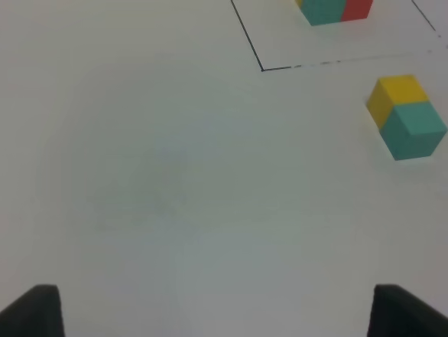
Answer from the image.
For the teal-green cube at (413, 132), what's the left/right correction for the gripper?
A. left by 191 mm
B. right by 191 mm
B
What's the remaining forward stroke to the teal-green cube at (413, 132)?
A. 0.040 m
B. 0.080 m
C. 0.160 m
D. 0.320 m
D
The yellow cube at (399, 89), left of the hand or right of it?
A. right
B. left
A
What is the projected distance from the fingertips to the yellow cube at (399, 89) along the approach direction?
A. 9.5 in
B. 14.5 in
B
